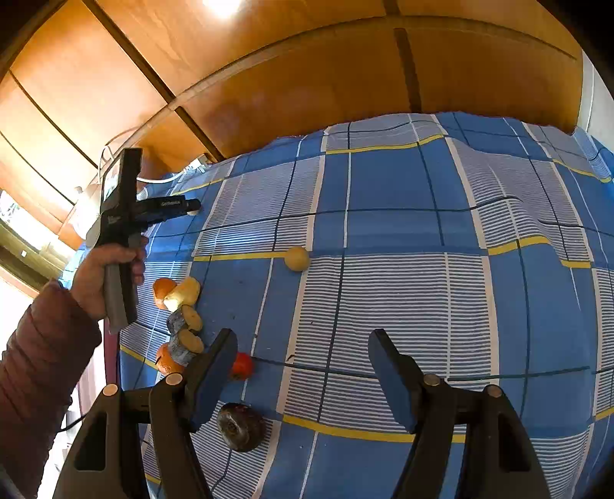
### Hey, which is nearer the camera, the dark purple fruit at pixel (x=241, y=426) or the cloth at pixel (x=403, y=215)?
The dark purple fruit

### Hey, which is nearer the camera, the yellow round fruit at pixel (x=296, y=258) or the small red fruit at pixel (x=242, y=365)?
The small red fruit

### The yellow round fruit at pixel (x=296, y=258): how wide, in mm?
25 mm

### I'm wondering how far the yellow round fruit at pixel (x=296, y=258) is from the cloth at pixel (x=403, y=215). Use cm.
11.3 cm

